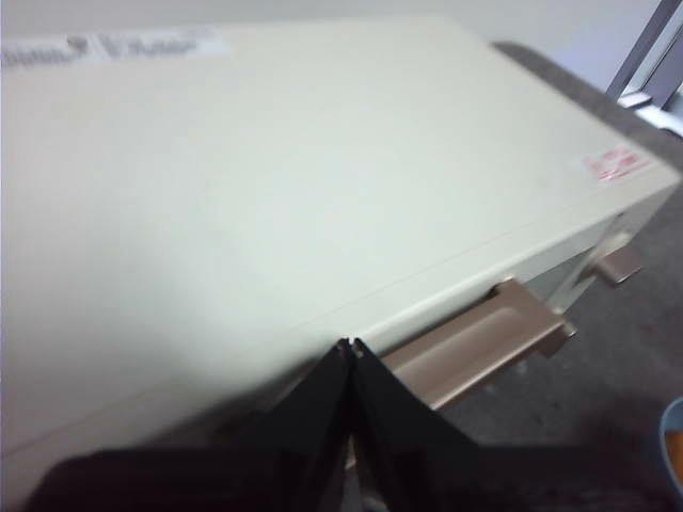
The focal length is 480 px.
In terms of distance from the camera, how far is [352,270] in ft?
0.576

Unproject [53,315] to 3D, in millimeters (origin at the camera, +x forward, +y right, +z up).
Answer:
(146, -88, -18)

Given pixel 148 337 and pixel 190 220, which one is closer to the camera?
pixel 148 337

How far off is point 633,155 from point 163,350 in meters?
0.269

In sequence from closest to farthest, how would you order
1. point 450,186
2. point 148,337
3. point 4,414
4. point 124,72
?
point 4,414 → point 148,337 → point 450,186 → point 124,72

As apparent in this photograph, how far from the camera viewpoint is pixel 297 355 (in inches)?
5.88

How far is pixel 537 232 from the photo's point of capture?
0.692ft

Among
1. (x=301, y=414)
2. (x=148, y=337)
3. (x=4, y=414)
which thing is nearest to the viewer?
(x=301, y=414)

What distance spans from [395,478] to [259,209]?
138 millimetres

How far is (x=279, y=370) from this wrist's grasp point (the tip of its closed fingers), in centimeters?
3.2

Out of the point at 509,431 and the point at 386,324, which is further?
the point at 509,431

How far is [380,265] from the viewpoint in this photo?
180 millimetres

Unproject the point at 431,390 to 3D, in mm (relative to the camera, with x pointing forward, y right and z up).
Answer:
(165, 28, -46)

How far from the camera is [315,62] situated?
29.8 centimetres

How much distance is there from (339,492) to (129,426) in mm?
58

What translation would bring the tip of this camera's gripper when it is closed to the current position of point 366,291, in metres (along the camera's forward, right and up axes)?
(0.047, 0.005, 0.017)

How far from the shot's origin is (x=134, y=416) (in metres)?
0.128

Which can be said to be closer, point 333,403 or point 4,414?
point 333,403

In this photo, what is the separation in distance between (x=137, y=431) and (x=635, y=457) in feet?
1.272

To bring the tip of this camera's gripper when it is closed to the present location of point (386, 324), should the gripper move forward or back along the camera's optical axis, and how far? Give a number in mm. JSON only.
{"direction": "forward", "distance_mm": 41}

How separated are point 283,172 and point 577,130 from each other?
0.183 m

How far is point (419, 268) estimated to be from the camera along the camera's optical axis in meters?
0.182

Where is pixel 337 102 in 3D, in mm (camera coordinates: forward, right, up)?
(263, -6, 84)

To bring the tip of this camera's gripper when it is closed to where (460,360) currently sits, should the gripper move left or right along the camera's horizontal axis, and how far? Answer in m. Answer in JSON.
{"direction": "right", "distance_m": 0.039}

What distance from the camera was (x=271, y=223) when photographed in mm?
187

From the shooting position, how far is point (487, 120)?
0.276 meters

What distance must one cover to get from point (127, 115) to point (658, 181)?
0.273 meters
